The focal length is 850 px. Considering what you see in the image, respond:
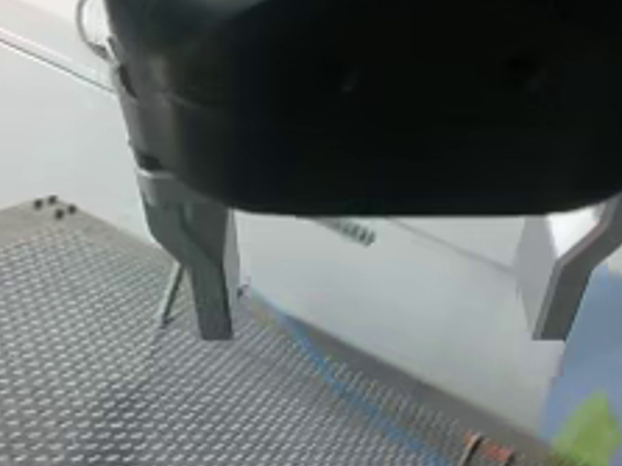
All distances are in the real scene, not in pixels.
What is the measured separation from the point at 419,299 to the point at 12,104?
83.5cm

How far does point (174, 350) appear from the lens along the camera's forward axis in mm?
857

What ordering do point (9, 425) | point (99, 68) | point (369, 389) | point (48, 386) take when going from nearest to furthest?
1. point (9, 425)
2. point (48, 386)
3. point (369, 389)
4. point (99, 68)

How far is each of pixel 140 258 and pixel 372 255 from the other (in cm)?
53.6

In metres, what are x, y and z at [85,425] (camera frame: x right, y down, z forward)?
(-0.187, 0.160, 0.696)

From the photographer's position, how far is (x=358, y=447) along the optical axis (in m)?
0.81

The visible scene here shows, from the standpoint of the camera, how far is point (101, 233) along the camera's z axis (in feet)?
3.44

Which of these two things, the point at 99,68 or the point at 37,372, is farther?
the point at 99,68

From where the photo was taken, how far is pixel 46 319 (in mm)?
821

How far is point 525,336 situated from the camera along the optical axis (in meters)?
1.41

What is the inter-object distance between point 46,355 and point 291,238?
76.6cm

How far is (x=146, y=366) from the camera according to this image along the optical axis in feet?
2.65

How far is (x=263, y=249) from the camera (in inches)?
59.84

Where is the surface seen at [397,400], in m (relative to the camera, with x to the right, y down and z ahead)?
(0.096, 0.186, 0.933)

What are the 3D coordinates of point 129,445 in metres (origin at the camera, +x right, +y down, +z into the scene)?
(-0.150, 0.176, 0.694)

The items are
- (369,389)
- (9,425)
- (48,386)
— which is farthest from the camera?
(369,389)

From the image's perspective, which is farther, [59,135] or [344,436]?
[59,135]

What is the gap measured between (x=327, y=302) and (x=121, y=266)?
586 mm

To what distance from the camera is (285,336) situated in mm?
977

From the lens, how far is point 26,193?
164.8 cm

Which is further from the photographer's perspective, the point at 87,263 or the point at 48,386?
the point at 87,263

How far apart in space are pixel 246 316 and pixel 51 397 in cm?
31.1

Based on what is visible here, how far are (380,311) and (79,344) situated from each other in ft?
2.48
